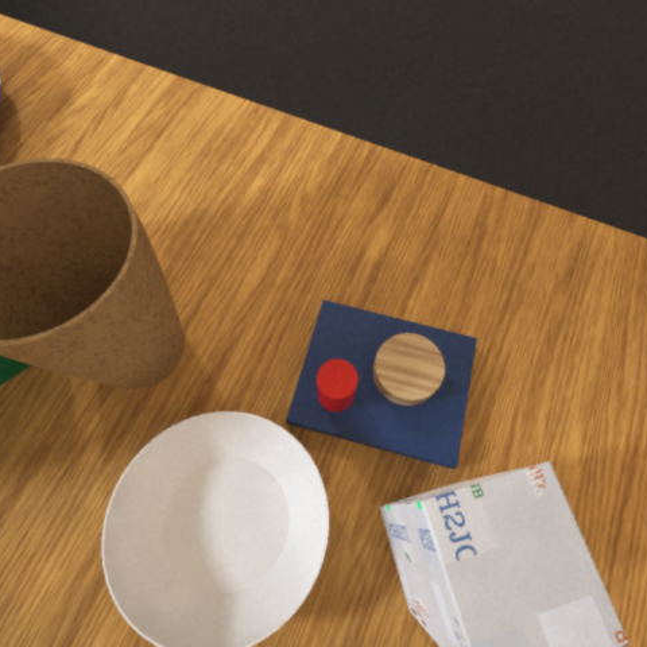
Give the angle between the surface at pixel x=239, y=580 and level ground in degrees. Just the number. 0
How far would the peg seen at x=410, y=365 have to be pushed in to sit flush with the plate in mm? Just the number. 14
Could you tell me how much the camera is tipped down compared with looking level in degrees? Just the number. 67
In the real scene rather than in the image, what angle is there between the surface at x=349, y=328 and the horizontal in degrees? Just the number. 0
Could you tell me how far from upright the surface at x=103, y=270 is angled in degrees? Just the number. 8
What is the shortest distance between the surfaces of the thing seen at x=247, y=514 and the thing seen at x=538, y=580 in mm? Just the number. 29
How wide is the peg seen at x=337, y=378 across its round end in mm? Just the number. 22
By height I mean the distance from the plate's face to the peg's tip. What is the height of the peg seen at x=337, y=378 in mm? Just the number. 33
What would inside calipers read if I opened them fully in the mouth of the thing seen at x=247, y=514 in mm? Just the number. 110
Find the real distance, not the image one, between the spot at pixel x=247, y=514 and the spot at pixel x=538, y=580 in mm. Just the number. 163
